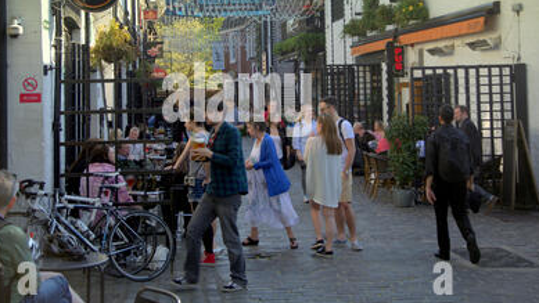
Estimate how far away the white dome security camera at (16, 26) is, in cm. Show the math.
Edge pixels: (15, 18), (15, 38)
Real size ≈ 25.5 cm
Size in the image = 38 - 18 = 20 px
Focal length ≈ 680 px
Depth = focal length * real size / size in the image = 680 * 25.5 / 20 = 867.0 cm
